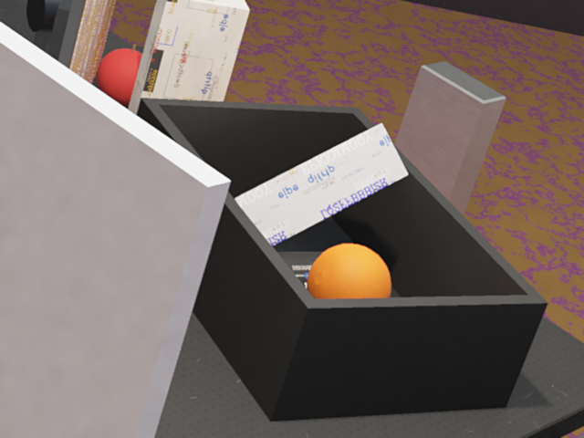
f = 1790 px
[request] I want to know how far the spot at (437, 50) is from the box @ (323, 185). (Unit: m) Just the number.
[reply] 3.43
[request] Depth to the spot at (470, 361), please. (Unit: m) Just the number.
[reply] 1.65
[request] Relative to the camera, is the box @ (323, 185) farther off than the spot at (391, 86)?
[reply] No
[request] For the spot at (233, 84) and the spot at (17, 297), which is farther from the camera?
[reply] spot at (233, 84)
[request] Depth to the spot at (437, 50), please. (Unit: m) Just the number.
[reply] 5.10
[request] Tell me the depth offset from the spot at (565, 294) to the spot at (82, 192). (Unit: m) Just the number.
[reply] -2.84
